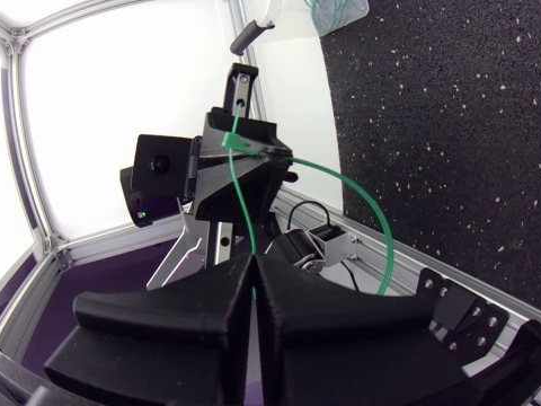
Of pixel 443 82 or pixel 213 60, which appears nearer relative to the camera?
pixel 443 82

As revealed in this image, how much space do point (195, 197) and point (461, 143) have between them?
0.958 feet

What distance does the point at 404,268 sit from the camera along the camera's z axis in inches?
13.91

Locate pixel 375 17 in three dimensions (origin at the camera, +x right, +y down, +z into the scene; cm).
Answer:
(15.4, -25.8, 27.0)

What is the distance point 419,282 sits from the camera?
315 mm

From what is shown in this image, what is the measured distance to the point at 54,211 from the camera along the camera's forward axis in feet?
1.96

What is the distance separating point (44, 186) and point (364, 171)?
0.88m

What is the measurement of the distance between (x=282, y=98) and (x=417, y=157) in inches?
16.62

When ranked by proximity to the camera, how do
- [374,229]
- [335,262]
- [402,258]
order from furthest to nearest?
[335,262], [374,229], [402,258]

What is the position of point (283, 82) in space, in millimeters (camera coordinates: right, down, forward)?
(35, -301, 595)

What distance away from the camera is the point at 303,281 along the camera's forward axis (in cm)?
6.8

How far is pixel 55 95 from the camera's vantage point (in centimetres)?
51.4

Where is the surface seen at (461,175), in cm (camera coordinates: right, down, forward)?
(23.4, -3.0, 24.8)

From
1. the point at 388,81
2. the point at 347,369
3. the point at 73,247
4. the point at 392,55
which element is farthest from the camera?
the point at 73,247

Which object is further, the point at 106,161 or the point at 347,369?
the point at 106,161

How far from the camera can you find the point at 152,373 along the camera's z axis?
0.108 feet

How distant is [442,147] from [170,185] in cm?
30.7

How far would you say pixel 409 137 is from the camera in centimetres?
30.9

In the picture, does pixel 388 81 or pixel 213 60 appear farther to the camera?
pixel 213 60

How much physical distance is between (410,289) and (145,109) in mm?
774

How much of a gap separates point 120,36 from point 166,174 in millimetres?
703

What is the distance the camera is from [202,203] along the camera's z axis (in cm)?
14.8

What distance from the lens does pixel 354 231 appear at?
0.46 m
